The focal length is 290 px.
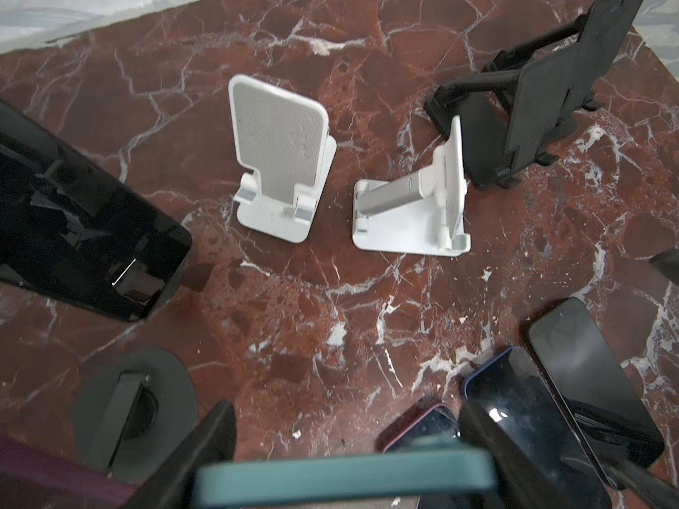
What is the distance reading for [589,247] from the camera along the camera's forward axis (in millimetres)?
303

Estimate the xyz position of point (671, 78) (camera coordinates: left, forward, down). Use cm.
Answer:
(-45.8, 38.0, -22.8)

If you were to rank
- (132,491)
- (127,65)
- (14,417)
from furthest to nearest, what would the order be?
(127,65) > (14,417) > (132,491)

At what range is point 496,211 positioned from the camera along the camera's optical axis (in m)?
0.30

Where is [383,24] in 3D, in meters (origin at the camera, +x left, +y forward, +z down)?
(-0.053, 0.344, -0.258)

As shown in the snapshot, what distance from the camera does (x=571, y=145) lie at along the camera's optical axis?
1.093ft

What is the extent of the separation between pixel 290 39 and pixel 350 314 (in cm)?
28.9

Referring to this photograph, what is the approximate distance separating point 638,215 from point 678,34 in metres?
0.31

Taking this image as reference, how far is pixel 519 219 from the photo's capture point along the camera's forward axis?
0.30 m

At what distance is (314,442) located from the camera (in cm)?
23.5

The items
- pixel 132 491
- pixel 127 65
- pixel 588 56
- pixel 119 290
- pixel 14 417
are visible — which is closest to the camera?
pixel 132 491

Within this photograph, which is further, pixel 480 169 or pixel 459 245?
pixel 480 169

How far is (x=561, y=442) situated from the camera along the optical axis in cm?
24.4

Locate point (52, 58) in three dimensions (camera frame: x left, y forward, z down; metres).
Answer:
(0.275, 0.288, -0.177)

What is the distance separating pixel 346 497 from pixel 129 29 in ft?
1.38

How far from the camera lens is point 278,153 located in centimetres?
21.3

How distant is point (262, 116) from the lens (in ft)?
0.63

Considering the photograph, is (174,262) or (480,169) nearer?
(174,262)

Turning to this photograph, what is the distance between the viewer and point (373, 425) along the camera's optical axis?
0.24m

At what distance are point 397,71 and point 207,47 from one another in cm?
20.7

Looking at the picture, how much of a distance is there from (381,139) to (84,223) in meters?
0.25

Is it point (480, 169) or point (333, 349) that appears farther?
point (480, 169)

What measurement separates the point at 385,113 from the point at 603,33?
0.657ft
